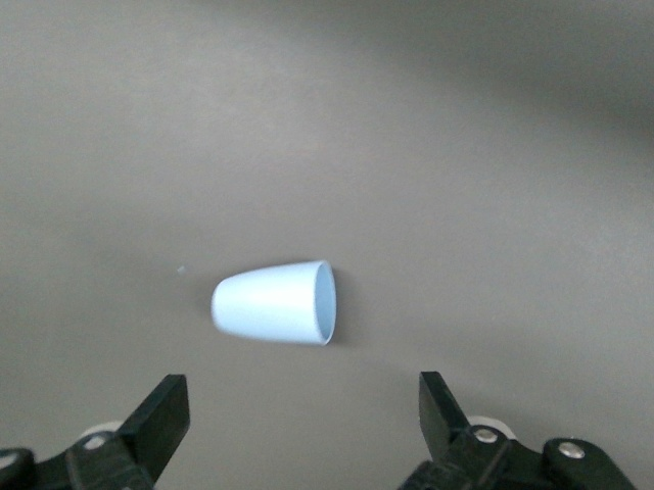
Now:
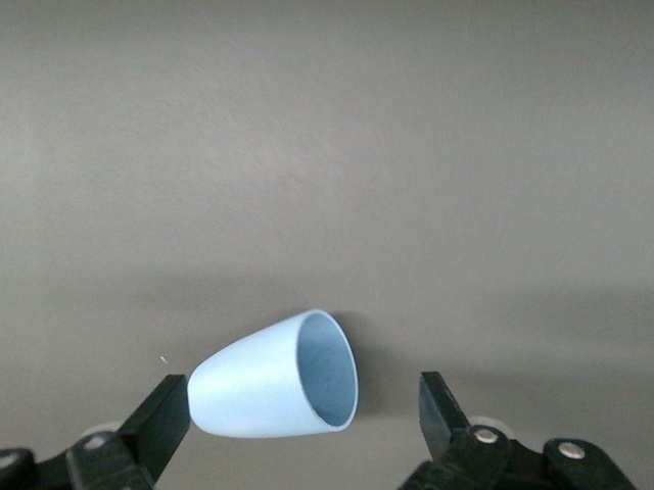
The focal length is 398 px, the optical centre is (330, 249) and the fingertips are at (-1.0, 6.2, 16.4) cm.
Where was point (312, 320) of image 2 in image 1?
[320, 268]
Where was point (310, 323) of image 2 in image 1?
[319, 270]
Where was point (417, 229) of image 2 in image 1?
[405, 226]
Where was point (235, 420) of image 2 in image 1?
[254, 324]
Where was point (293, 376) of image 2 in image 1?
[309, 304]
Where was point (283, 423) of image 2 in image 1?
[291, 334]
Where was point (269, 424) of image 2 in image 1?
[280, 332]
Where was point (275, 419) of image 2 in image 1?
[286, 330]
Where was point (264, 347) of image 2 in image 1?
[283, 279]
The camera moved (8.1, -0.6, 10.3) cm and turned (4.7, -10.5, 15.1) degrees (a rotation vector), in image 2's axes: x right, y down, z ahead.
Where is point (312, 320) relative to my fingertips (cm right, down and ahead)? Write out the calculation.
Match in image 1: (320, 268)
Lens distortion: small
With the camera's turn undone = (320, 268) rotated by (-4.7, 10.5, -15.1) degrees = (403, 293)
Shift in x = 403 - 312 = 91 px
Pixels from centre = 403 - 330 = 73 px
Depth = (focal length * move right - pixels from centre * move ahead) / shift = (398 * 8.1 - 73 * 10.3) / 91 = (3223.8 - 751.9) / 91 = 2471.9 / 91 = 27.2 cm
Right of the camera = (x - centre x) * depth / focal length = (312 - 330) * 27.2 / 398 = -1.2 cm
Down from the camera = (y - centre y) * depth / focal length = (320 - 249) * 27.2 / 398 = 4.9 cm
Offset = (right, down, depth) - fingertips = (-1.2, 4.9, 27.2) - (-1.0, 6.2, 16.4) = (-0.2, -1.3, 10.8) cm
If I closed now, would that point be between the fingertips? no
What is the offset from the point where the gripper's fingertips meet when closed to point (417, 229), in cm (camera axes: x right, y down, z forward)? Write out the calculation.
Match in image 1: (405, 226)
Lens distortion: small
With the camera's turn undone = (405, 226) rotated by (-4.7, 10.5, -15.1) degrees = (478, 228)
Shift in x = 478 - 417 = 61 px
Pixels from centre = 478 - 330 = 148 px
Depth = (focal length * move right - pixels from centre * move ahead) / shift = (398 * 8.1 - 148 * 10.3) / 61 = (3223.8 - 1524.4) / 61 = 1699.4 / 61 = 27.9 cm
Right of the camera = (x - centre x) * depth / focal length = (417 - 330) * 27.9 / 398 = 6.1 cm
Down from the camera = (y - centre y) * depth / focal length = (229 - 249) * 27.9 / 398 = -1.4 cm
Offset = (right, down, depth) - fingertips = (6.1, -1.4, 27.9) - (-1.0, 6.2, 16.4) = (7.1, -7.6, 11.5) cm
If I closed now, would that point be between the fingertips? no
